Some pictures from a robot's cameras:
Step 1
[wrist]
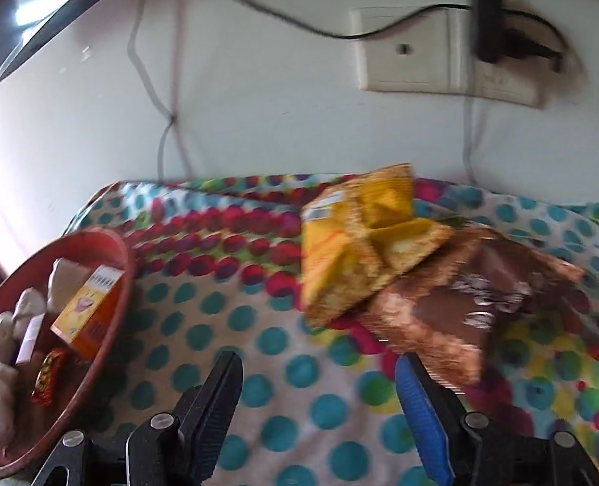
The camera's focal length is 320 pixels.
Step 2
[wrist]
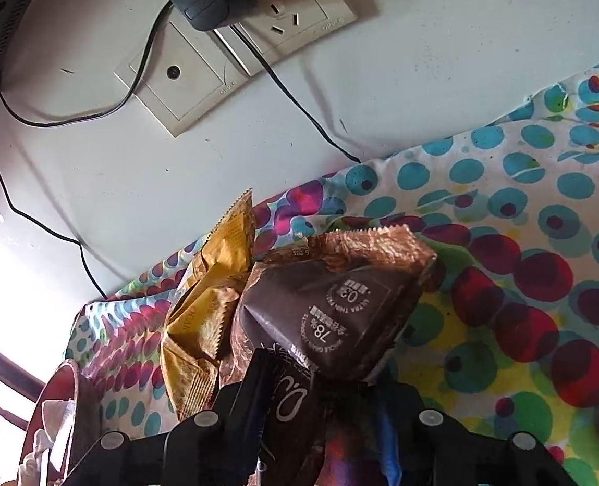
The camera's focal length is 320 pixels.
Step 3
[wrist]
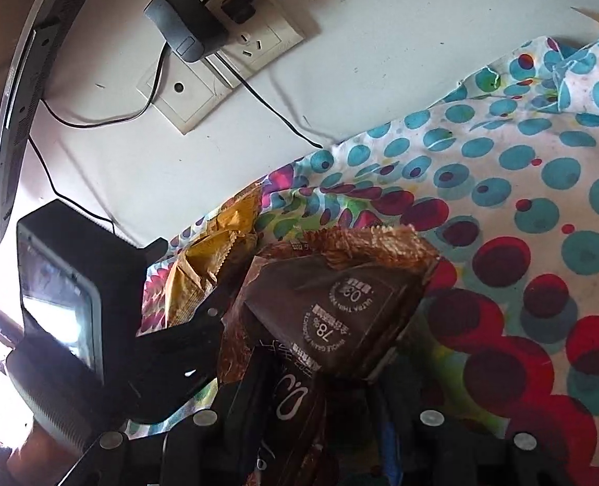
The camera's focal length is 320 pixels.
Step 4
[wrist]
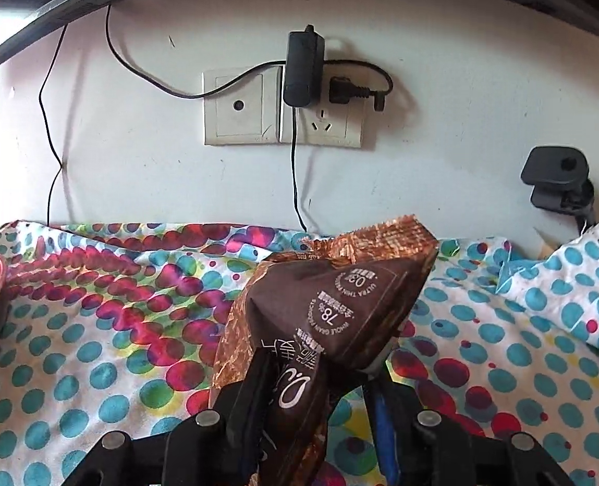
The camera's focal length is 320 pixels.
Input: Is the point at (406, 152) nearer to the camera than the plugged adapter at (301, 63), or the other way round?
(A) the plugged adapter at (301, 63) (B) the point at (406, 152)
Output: (A)
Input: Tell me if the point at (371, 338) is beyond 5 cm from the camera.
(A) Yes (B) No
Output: (A)
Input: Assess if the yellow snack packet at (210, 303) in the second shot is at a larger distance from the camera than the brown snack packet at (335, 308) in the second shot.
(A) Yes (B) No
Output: (A)
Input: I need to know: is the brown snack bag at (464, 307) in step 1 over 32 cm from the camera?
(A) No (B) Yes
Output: (A)
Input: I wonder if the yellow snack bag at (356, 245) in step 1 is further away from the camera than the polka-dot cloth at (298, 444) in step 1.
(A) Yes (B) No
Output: (A)
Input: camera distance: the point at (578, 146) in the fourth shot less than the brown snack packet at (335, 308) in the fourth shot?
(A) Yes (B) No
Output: (B)
